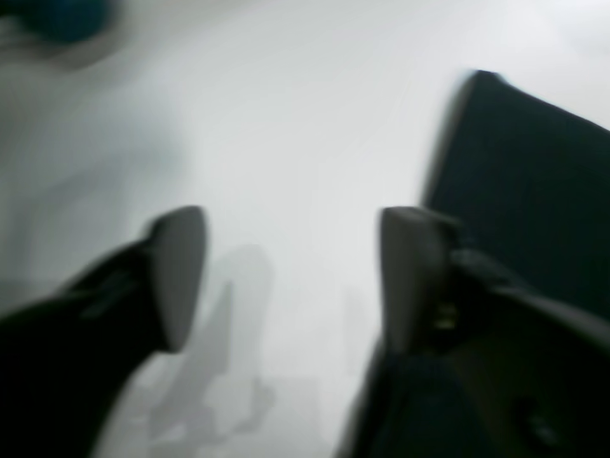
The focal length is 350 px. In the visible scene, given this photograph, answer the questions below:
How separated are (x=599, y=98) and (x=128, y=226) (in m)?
0.334

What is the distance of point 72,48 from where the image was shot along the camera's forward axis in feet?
0.646

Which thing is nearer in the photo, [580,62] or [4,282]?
[4,282]

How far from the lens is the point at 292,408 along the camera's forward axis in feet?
0.652

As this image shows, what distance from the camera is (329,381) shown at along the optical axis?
0.663ft

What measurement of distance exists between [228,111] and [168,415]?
0.178 meters

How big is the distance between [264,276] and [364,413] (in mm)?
99

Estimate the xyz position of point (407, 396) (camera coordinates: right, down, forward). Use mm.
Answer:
(60, 99, 203)

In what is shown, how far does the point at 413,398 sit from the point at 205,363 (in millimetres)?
123

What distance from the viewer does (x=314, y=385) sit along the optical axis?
0.660 ft

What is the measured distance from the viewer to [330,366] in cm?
20.3

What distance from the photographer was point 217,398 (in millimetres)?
194

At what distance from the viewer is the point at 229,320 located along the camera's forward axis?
0.198m

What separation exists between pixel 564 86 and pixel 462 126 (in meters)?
0.091

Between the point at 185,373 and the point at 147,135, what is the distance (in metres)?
0.137

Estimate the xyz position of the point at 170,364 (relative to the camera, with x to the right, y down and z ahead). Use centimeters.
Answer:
(-7.5, 7.5, 19.0)

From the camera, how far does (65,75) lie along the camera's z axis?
0.195 meters

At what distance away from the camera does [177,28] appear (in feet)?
0.685

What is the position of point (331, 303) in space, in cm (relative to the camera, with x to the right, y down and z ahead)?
(1.6, 4.4, 20.7)
